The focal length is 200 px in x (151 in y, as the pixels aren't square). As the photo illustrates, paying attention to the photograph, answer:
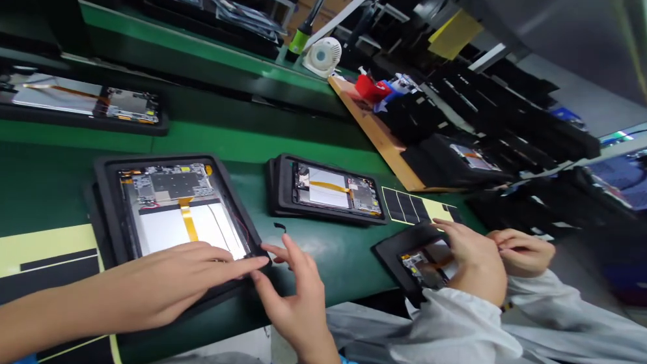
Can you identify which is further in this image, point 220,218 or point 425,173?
point 425,173

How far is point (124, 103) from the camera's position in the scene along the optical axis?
30.2 cm

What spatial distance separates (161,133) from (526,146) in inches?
37.98

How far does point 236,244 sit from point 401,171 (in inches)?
22.62

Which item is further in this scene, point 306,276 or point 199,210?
point 199,210

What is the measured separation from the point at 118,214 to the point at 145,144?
186mm

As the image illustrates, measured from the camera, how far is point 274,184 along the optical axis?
0.356m

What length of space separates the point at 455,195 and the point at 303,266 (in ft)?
2.658

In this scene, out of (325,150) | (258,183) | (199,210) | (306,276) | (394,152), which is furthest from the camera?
(394,152)

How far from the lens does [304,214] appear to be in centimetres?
35.0

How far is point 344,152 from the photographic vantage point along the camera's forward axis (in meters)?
0.631

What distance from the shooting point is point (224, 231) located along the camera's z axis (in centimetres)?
24.0

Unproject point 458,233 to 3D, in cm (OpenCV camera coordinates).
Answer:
(25.6, 13.6, 45.6)

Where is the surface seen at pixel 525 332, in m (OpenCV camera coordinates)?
(0.408, 0.415, 0.484)

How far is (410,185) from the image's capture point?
25.93 inches

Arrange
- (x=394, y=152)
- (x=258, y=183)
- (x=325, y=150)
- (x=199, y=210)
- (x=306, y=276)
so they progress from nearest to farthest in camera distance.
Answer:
(x=306, y=276) → (x=199, y=210) → (x=258, y=183) → (x=325, y=150) → (x=394, y=152)

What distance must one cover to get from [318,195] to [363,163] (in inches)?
11.73

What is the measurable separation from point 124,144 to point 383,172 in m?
0.629

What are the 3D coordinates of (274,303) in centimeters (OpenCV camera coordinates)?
(-5.0, 17.0, 19.4)

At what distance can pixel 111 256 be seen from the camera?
0.159 meters

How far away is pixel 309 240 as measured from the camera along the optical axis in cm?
35.4

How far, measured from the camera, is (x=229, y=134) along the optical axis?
1.334ft
